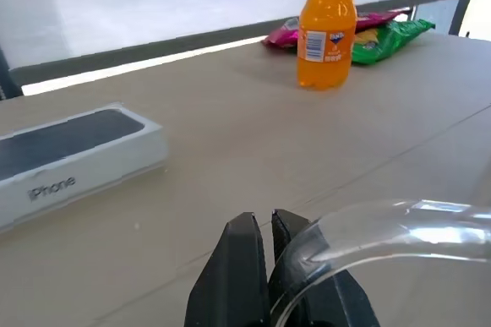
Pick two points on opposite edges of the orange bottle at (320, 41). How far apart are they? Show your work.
Physical size ≈ 6.1 cm
Edges: (298, 40), (352, 44)
Size in pixels = √((352 − 298)² + (44 − 40)²) = 54 px
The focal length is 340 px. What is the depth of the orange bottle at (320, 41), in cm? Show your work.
Depth = focal length × physical size / size in pixels = 340 × 6.1 / 54 = 38.4 cm
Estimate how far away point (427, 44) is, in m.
0.546
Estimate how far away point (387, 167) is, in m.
0.256
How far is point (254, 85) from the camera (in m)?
0.433
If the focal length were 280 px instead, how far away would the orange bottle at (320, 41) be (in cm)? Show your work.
Depth = focal length × physical size / size in pixels = 280 × 6.1 / 54 = 31.6 cm
